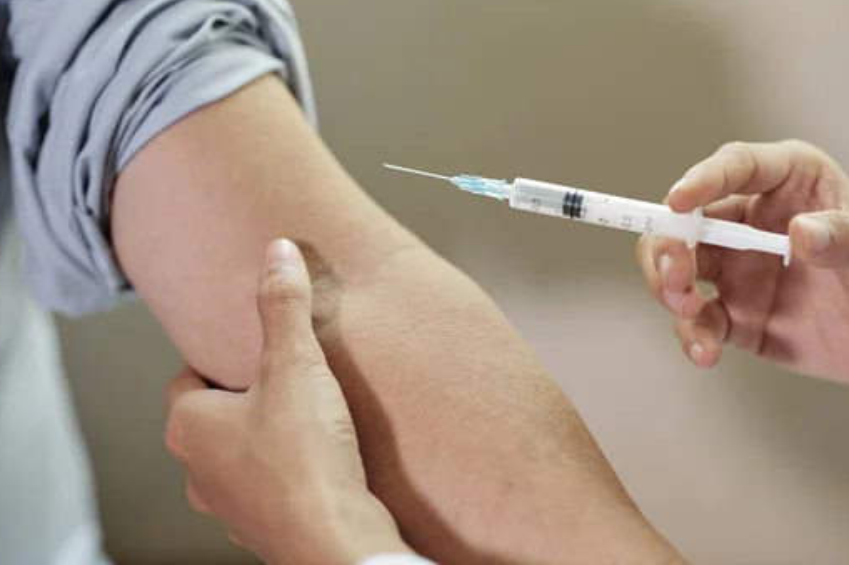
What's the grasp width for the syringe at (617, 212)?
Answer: 0.9 centimetres
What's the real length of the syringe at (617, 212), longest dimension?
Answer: 14.0 centimetres
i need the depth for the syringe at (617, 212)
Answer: 45.1 centimetres
